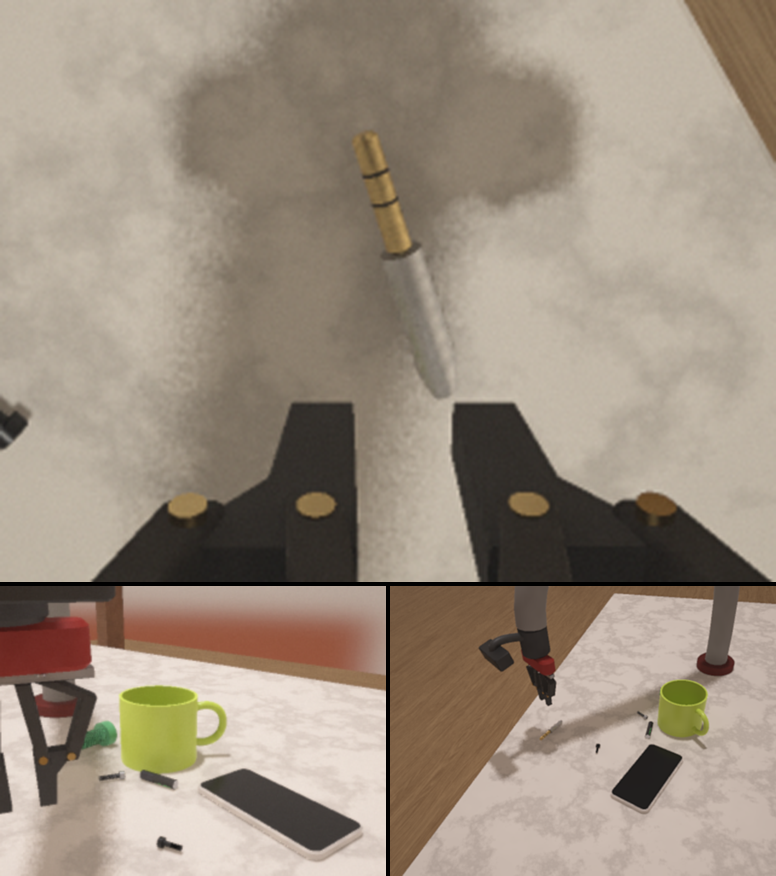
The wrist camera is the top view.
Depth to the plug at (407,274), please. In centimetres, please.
20.7
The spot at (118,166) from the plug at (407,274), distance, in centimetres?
7.4
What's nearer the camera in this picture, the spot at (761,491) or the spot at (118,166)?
spot at (118,166)
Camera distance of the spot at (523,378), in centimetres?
23.0
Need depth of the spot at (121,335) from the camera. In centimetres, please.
22.2
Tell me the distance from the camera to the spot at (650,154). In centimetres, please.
20.8
